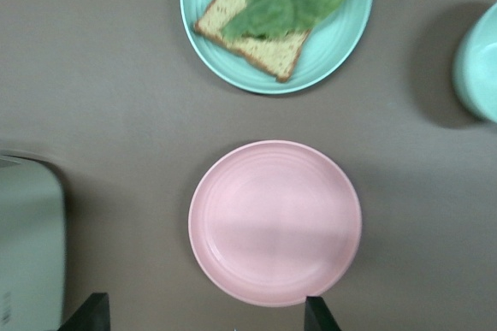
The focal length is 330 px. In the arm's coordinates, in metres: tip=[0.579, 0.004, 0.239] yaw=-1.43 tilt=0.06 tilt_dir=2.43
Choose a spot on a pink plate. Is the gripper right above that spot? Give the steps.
Pink plate: at (274, 225)
Going straight down, the gripper lands at: (229, 213)
Offset right in the picture ≈ 0.053 m
Offset up in the picture ≈ -0.016 m
Picture right, in the arm's axes = (cos(yaw), sin(yaw)) = (cos(-1.43), sin(-1.43)) = (0.140, -0.990)
Picture up, in the arm's axes = (-sin(yaw), cos(yaw)) = (0.990, 0.140)
Move = offset right × picture right + offset up × picture up = 0.053 × (0.140, -0.990) + (-0.016) × (0.990, 0.140) = (-0.008, -0.055) m
Target = tip + move = (0.579, 0.004) + (-0.008, -0.055) = (0.571, -0.051) m
Length of the move = √((-0.008)² + (-0.055)²) = 0.056 m
Lined up (within 0.02 m)? 0.056 ≥ 0.02, so no
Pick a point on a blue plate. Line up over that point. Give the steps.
Blue plate: at (333, 39)
Going straight down, the gripper lands at: (229, 213)
Offset right in the picture ≈ 0.117 m
Offset up in the picture ≈ 0.194 m
Picture right, in the arm's axes = (cos(yaw), sin(yaw)) = (cos(-1.43), sin(-1.43)) = (0.140, -0.990)
Picture up, in the arm's axes = (-sin(yaw), cos(yaw)) = (0.990, 0.140)
Move = offset right × picture right + offset up × picture up = 0.117 × (0.140, -0.990) + 0.194 × (0.990, 0.140) = (0.208, -0.089) m
Target = tip + move = (0.579, 0.004) + (0.208, -0.089) = (0.787, -0.085) m
Length of the move = √(0.208² + (-0.089)²) = 0.226 m
Lined up before moving (within 0.02 m)? 0.226 ≥ 0.02, so no
